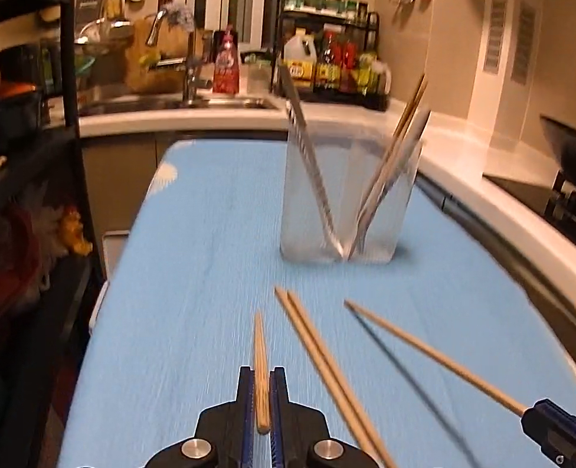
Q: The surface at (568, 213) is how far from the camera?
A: About 58 centimeters
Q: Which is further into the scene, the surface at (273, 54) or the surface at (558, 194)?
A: The surface at (273, 54)
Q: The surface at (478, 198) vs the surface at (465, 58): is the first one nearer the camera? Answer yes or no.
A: Yes
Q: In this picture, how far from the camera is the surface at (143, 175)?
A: About 94 centimeters
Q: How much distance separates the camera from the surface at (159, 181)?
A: About 60 centimeters
